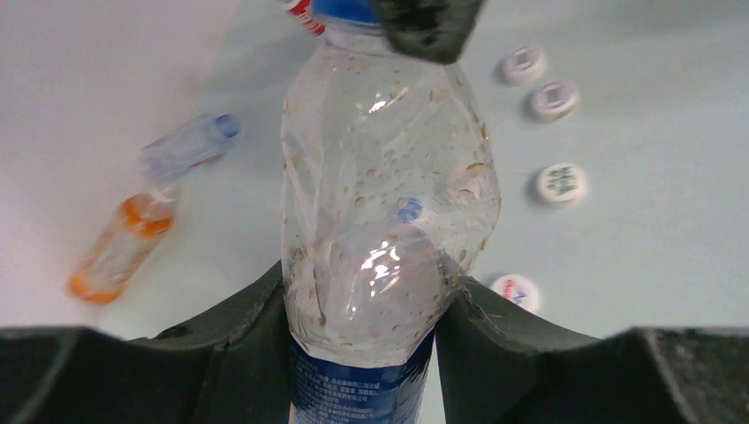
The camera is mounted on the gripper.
true length of the orange bottle (centimeters): 20.6
the orange bottle z distance from camera (centimeters): 50.3
